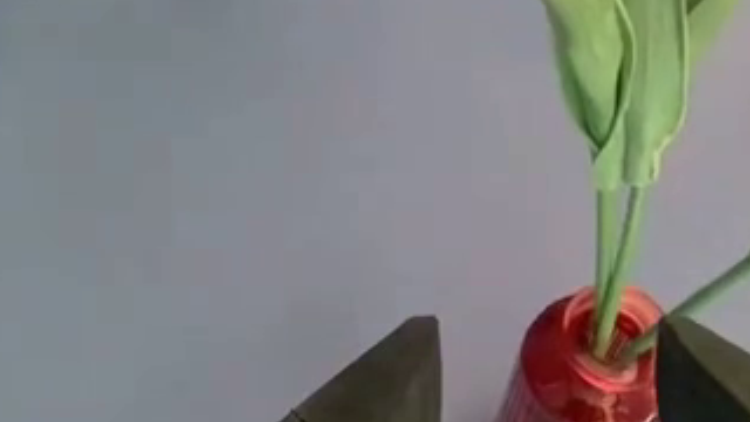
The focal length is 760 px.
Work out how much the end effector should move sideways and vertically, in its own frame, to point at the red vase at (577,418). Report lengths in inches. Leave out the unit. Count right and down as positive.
+0.7, +3.1
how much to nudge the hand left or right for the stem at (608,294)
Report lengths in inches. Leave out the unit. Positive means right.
+1.0
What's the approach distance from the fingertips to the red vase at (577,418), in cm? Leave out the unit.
9.6
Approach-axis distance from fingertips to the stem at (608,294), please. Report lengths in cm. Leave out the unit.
9.6
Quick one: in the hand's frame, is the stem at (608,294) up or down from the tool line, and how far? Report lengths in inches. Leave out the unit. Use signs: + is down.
+1.4
